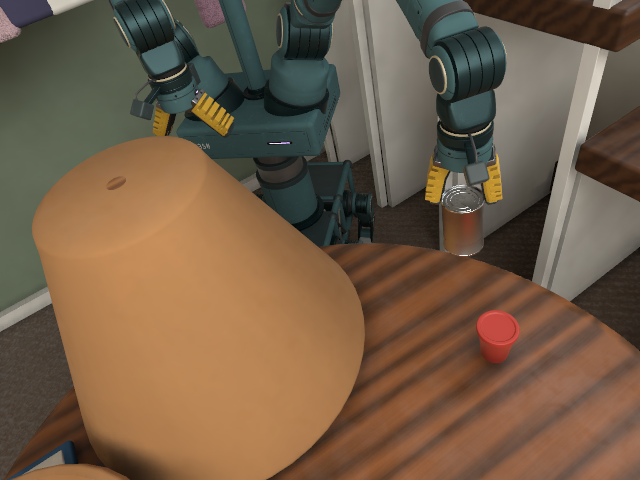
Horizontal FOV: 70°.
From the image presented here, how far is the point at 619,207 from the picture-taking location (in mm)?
1404

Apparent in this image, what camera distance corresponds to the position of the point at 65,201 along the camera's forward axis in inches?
23.50

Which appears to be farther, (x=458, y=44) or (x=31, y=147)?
(x=31, y=147)

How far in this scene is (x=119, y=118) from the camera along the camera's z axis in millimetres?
1936

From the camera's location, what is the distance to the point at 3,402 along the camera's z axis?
6.096 ft

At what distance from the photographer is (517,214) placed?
198.6 centimetres

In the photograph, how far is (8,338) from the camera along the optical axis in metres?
2.095

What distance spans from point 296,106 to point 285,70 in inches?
3.56

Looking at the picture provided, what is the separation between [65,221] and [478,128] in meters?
0.522

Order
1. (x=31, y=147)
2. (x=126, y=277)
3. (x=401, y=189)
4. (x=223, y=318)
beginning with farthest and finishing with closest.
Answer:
(x=401, y=189) → (x=31, y=147) → (x=223, y=318) → (x=126, y=277)

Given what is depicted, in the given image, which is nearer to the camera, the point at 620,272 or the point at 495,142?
the point at 495,142

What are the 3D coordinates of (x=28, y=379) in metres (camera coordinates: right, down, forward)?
(-1.223, 0.585, 1.912)

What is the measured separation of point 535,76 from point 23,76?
5.948ft

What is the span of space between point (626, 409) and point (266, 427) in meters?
0.537

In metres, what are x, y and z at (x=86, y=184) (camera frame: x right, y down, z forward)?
(-0.315, -0.075, 0.615)

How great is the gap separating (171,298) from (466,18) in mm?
479

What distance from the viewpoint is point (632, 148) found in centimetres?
100.5

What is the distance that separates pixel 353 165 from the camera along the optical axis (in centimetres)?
245.7

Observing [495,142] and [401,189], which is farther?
[401,189]

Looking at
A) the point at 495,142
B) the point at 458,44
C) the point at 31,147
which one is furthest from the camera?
the point at 31,147

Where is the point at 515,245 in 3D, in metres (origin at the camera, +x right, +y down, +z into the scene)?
(0.807, 0.023, 1.883)

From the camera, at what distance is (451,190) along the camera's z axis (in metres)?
0.682

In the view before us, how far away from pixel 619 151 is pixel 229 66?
162.1 cm
